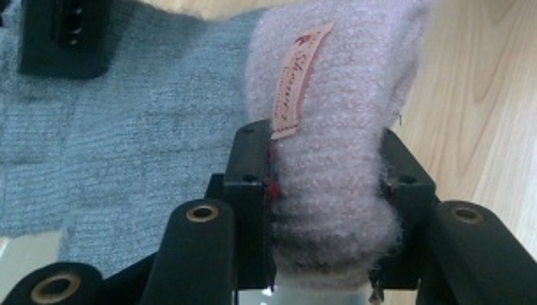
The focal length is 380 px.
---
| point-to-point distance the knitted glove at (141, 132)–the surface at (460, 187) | 7.4 in |
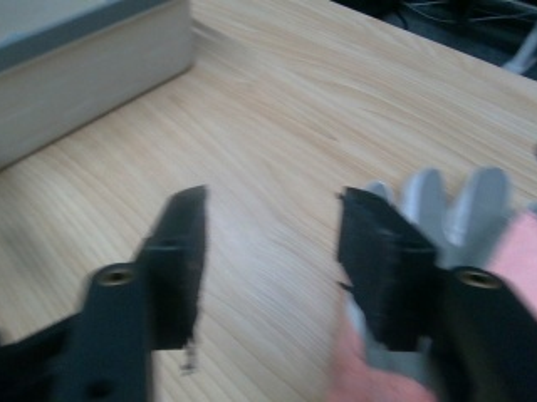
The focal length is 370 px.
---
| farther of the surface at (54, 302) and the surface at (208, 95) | the surface at (208, 95) |
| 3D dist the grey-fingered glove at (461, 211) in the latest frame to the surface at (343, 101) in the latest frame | 5.8 in |
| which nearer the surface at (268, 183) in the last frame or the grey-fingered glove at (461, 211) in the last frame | the grey-fingered glove at (461, 211) in the last frame |
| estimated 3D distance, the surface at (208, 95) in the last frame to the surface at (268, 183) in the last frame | 4.6 in |
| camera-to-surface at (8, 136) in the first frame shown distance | 5.7 in |
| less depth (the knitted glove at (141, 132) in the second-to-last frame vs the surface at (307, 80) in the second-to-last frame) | the surface at (307, 80) in the second-to-last frame |
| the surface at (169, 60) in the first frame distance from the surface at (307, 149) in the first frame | 3.3 in |
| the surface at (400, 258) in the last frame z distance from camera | 2.9 in |
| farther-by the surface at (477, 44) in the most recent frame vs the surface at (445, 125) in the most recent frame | 46.4 in |
